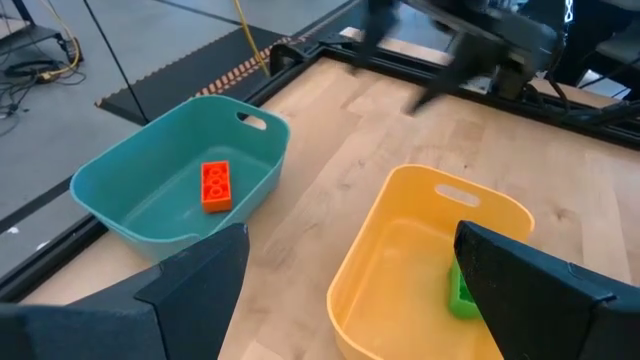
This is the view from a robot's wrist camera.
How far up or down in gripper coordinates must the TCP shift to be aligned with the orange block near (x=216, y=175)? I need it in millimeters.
down by 67
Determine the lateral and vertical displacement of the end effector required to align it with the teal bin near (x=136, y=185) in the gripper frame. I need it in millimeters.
left by 222 and down by 72
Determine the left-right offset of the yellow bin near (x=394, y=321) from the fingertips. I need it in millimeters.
right by 57
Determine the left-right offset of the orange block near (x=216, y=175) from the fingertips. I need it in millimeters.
left by 137
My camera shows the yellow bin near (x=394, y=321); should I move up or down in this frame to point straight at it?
down
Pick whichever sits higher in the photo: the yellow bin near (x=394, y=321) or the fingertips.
the fingertips
